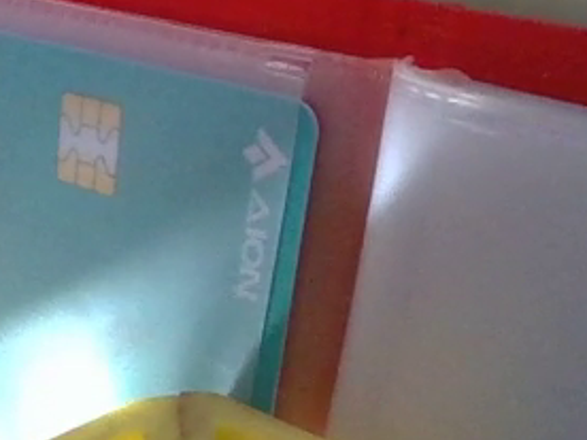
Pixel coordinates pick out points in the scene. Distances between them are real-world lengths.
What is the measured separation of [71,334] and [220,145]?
0.034 metres

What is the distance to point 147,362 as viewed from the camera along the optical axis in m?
0.097

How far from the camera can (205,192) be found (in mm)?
86

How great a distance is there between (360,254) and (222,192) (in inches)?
0.59

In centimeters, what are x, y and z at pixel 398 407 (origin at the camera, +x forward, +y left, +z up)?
(8.6, -1.0, -1.8)

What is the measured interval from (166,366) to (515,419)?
0.122 ft

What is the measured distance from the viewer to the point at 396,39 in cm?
7.8

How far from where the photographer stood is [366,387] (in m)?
0.086

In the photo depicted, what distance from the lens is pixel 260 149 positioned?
8.2 cm

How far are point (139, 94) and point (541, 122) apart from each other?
0.039m

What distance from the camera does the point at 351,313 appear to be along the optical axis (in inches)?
3.34

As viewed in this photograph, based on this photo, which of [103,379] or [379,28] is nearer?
[379,28]

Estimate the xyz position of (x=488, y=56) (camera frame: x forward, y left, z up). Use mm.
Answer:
(76, -17, 15)

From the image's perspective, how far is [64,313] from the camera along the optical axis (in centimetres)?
10.0

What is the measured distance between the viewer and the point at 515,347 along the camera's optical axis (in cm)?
7.9

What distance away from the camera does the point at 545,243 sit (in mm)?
75

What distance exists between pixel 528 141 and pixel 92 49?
4.5cm

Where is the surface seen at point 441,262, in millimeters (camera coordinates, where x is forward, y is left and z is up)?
(79, -13, -4)

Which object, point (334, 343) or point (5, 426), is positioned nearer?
point (334, 343)

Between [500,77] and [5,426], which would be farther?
[5,426]
